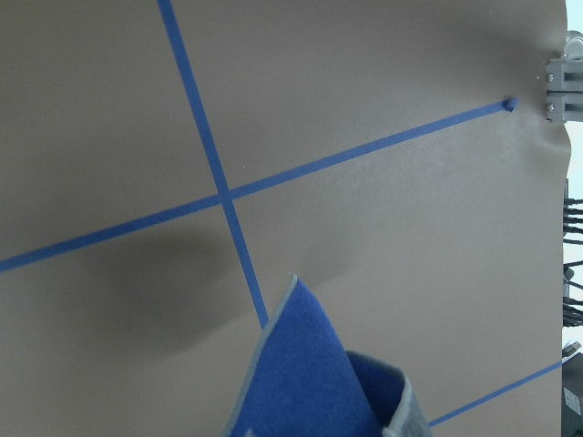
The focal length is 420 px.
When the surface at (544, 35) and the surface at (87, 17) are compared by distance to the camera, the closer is the surface at (87, 17).
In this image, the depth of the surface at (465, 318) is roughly 53.8 centimetres.
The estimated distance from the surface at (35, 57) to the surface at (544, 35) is 49.0 centimetres.
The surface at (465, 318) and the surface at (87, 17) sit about 51.6 centimetres from each other.
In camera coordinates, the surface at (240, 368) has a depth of 45.6 centimetres.
